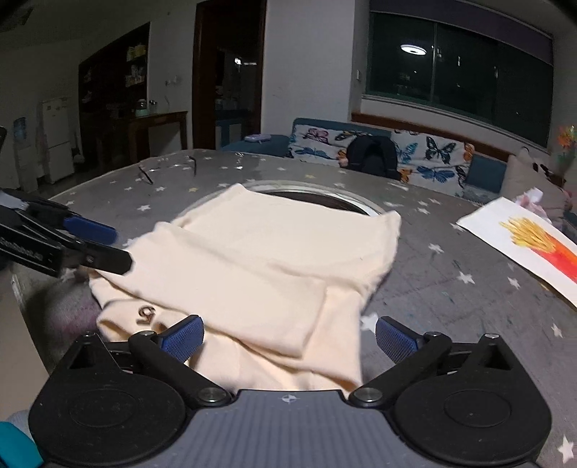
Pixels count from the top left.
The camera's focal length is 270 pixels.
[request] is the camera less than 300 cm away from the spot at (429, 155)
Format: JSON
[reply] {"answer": true}
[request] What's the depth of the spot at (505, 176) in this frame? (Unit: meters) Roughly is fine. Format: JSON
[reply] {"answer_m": 1.37}
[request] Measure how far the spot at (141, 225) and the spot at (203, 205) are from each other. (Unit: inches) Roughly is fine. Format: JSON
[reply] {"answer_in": 4}
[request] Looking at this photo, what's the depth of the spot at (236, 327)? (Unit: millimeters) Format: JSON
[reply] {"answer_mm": 178}
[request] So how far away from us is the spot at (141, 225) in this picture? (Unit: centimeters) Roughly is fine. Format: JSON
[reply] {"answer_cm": 34}
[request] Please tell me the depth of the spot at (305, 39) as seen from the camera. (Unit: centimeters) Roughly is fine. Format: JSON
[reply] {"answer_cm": 168}
